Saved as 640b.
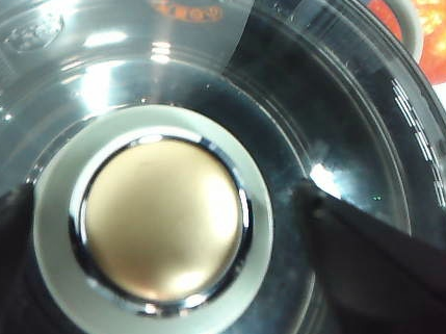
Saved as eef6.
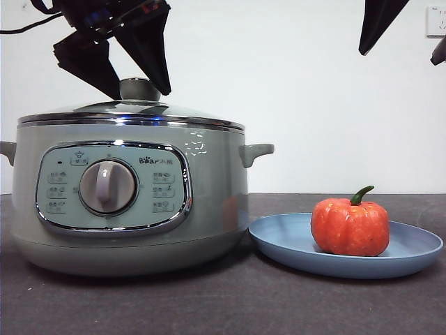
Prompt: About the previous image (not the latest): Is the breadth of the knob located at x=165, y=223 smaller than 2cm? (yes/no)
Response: no

